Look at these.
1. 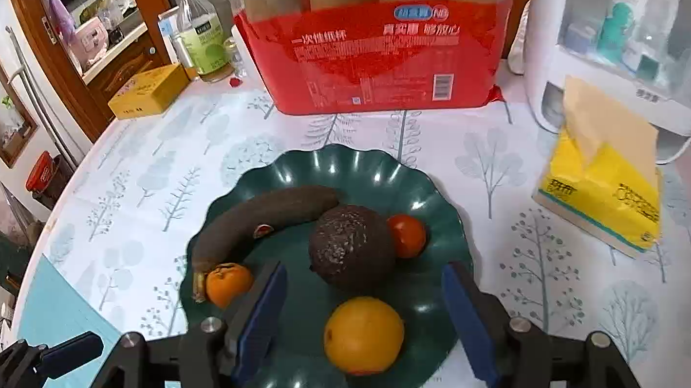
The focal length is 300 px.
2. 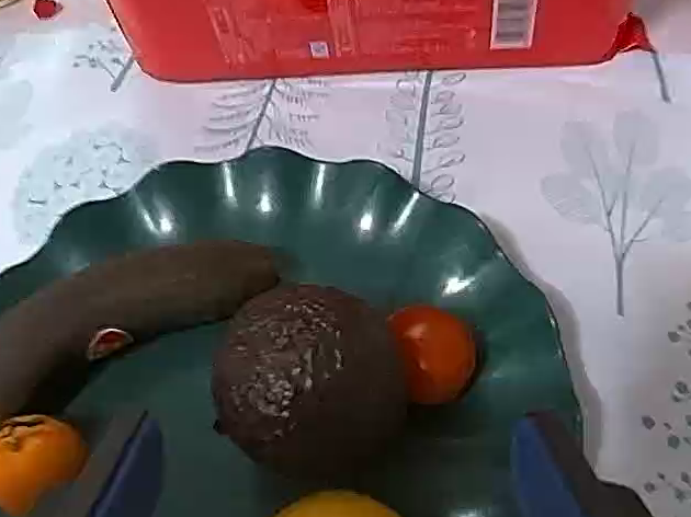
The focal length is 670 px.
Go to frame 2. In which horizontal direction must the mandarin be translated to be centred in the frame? right
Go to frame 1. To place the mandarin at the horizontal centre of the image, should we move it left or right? right
